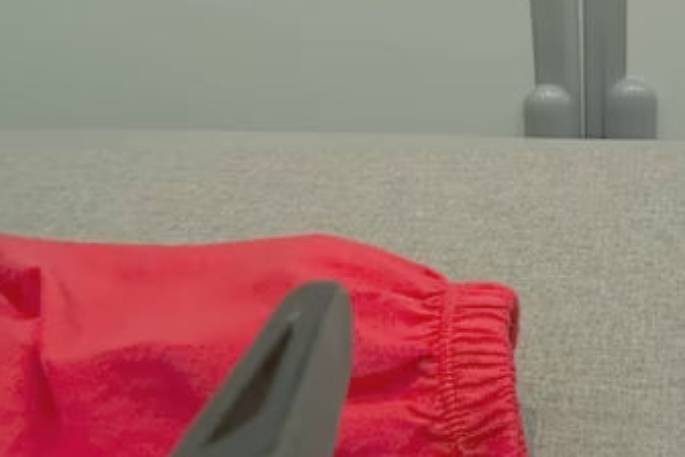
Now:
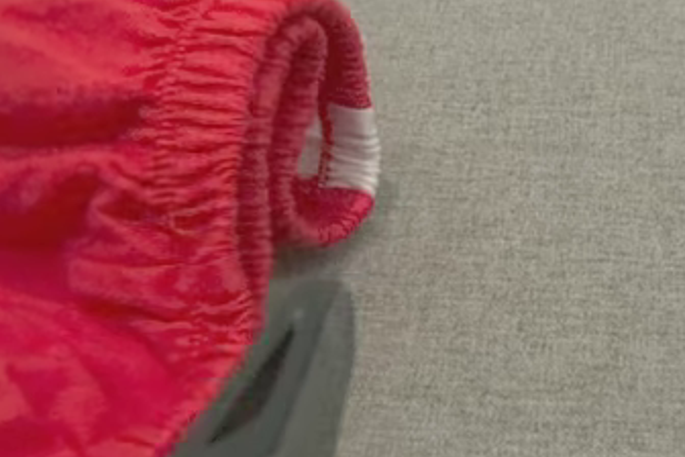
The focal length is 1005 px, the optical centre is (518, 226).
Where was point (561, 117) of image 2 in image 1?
[617, 388]
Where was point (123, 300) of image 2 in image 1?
out of view
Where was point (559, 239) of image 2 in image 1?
out of view
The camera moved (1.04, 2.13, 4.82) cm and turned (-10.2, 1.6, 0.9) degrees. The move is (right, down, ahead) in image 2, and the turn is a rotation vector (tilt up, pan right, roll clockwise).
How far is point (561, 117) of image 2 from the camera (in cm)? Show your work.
In image 1: (617, 388)
Lens distortion: small
Without the rotation = (617, 388) rotated by (10.2, -1.6, -0.9) degrees = (589, 206)
Parallax in y = 206 - 117 = 89 px
Pixels from centre = 206 - 226 = -20 px
Depth = (focal length × move down - pixels from centre × move ahead) / parallax = (1005 × 2.13 - (-20) × 4.82) / 89 = (2140.65 - (-96.4)) / 89 = 2237.05 / 89 = 25.1 cm
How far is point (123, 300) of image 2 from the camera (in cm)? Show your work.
In image 1: out of view, so can't triangulate
Estimated depth ≈ 18.6 cm
